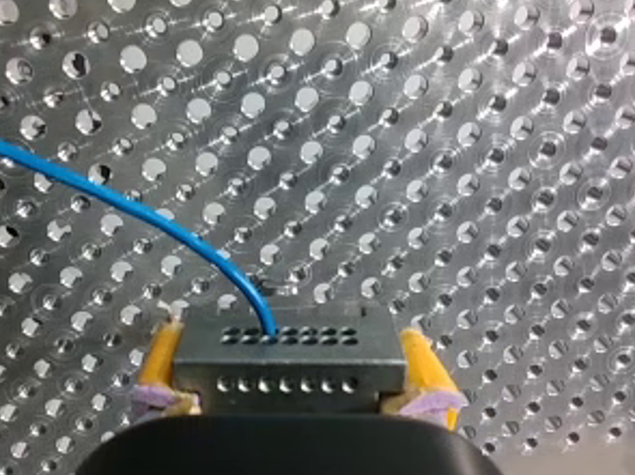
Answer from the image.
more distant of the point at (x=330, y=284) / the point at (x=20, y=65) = point at (x=330, y=284)
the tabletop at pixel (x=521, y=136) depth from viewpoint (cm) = 25
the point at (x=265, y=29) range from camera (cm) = 23
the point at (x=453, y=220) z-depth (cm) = 26
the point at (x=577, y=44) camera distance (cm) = 24
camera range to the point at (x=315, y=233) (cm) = 26
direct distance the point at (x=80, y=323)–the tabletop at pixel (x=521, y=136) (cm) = 19
